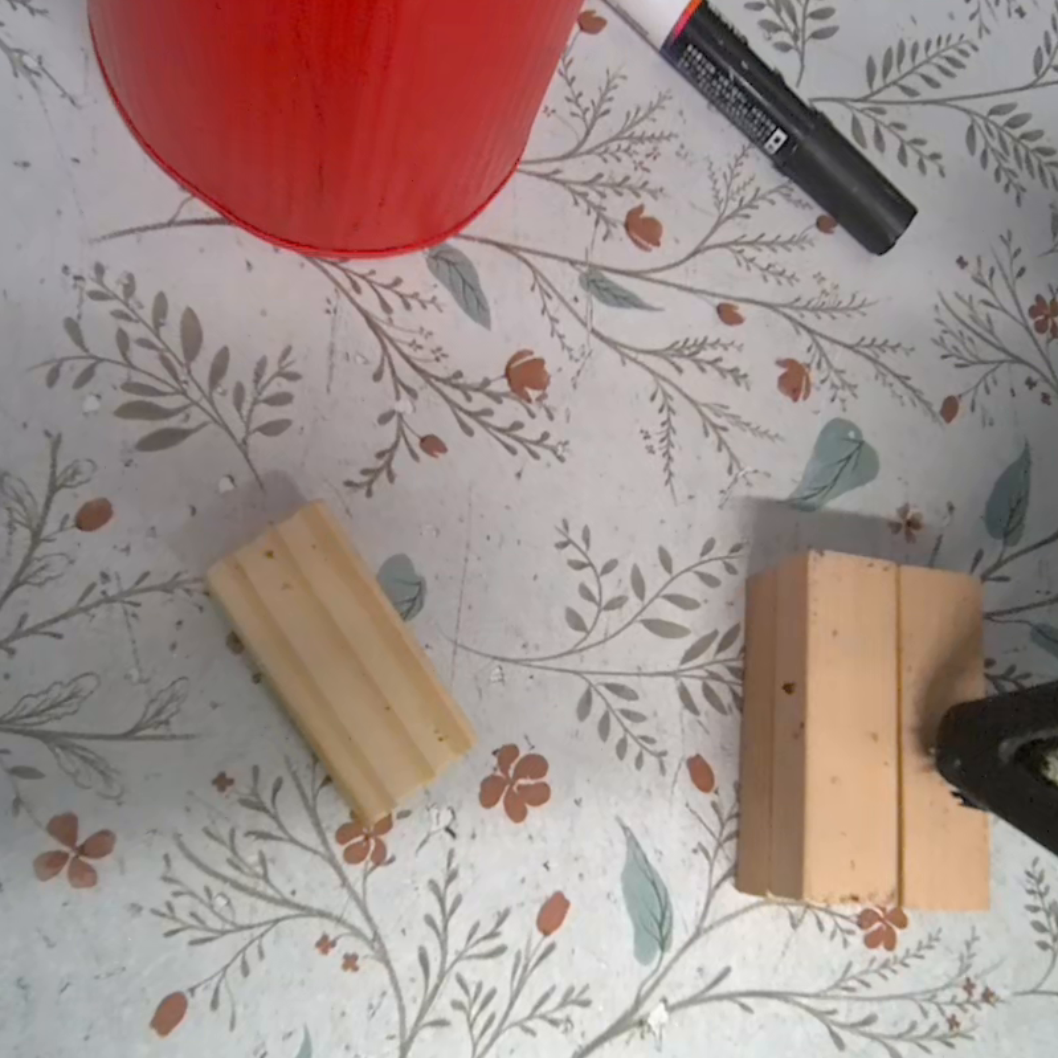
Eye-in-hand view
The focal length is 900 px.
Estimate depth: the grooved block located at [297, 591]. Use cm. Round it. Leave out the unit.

19

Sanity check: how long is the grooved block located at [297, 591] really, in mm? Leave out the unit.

60

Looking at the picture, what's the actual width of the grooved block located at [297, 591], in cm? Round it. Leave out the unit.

3

